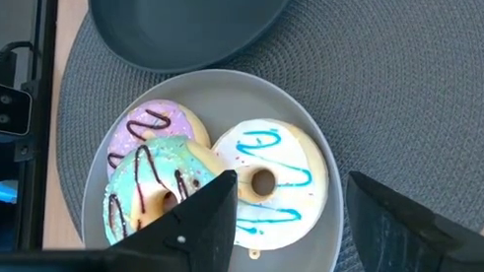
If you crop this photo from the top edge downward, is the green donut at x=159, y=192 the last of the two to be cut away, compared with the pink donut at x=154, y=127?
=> yes
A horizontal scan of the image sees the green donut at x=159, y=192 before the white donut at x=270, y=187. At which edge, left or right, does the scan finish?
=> right
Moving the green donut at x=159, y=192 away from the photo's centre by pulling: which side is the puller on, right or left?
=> left
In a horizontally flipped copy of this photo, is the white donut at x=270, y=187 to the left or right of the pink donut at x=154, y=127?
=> left
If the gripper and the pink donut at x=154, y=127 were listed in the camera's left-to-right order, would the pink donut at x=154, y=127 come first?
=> yes
